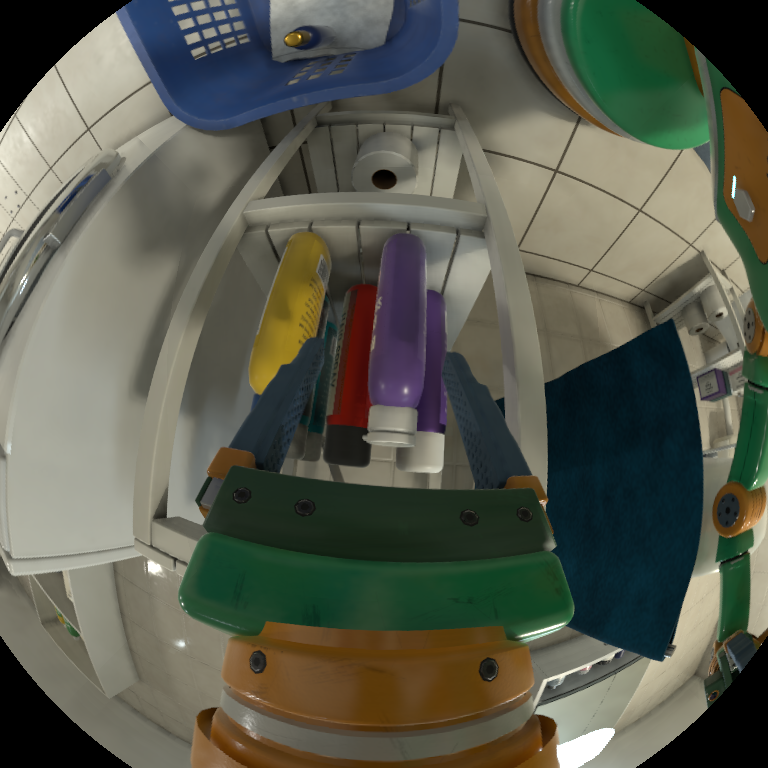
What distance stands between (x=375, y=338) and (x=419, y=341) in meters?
0.034

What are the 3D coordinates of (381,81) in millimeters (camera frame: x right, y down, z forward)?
(-3, -353, 182)

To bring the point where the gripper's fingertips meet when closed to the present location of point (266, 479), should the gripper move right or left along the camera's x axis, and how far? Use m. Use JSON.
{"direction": "left", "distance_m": 0.028}

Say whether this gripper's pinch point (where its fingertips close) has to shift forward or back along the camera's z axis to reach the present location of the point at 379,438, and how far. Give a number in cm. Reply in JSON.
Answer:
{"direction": "forward", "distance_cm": 2.7}

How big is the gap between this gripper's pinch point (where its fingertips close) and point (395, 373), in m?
0.026

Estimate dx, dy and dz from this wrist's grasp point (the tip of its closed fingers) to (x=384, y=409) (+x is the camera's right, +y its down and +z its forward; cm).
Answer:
(0.0, 3.5, 3.3)

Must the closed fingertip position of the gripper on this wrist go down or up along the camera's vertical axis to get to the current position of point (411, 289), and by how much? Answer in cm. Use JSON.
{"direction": "up", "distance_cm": 5.9}

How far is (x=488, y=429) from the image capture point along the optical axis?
0.102m

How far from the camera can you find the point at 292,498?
0.056m

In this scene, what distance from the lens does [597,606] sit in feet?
0.658

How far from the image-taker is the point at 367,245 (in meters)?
0.256

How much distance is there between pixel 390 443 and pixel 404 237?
0.181 m

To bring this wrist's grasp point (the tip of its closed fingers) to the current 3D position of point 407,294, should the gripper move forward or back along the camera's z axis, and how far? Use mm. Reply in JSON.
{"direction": "forward", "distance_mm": 42}

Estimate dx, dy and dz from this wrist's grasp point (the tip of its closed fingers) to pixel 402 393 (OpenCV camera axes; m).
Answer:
(0.012, 0.023, 0.023)

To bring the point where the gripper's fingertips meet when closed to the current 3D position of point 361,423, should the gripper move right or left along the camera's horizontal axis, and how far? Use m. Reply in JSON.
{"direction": "left", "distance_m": 0.023}

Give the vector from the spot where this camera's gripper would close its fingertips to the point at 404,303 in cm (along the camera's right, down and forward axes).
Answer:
(1.5, -4.5, 3.9)

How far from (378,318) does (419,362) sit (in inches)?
1.92

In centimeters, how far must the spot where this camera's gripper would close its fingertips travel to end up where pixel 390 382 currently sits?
2.8

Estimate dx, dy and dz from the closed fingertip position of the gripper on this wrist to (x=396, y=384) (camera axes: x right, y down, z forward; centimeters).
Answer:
(0.8, 1.7, 2.2)

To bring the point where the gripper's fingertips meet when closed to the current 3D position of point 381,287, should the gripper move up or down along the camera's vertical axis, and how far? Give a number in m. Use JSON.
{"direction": "up", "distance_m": 0.064}
